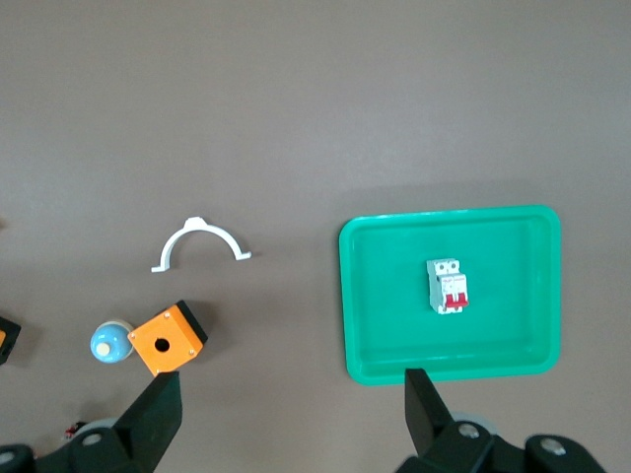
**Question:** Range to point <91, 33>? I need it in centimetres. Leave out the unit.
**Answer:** 55.4

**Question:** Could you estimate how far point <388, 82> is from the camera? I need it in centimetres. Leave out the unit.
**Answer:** 56.6

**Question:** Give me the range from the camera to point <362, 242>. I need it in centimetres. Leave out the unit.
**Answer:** 59.2

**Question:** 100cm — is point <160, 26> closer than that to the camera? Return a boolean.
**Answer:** true

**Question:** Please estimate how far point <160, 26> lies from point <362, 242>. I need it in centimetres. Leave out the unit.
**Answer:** 43.9

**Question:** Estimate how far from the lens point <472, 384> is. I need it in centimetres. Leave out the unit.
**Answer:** 61.9

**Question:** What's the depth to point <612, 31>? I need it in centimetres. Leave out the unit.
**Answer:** 56.0

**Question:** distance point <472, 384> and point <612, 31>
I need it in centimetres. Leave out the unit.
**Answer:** 57.9

